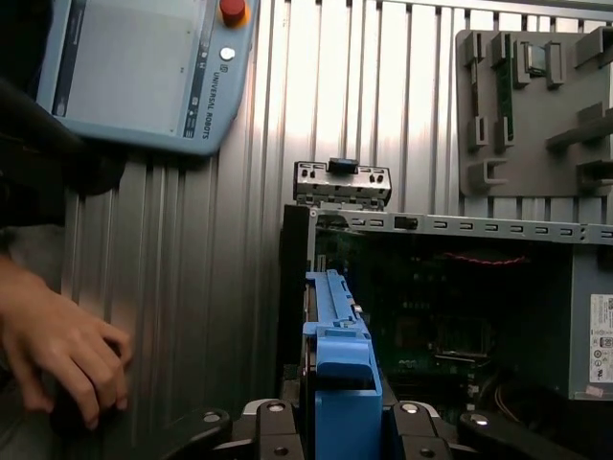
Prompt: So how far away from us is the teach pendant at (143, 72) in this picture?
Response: Roughly 44.0 centimeters.

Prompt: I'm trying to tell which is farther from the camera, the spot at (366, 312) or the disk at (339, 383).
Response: The spot at (366, 312).

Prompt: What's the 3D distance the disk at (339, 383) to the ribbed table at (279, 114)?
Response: Roughly 41.4 centimeters.

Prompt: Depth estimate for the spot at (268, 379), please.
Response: Roughly 46.7 centimeters.

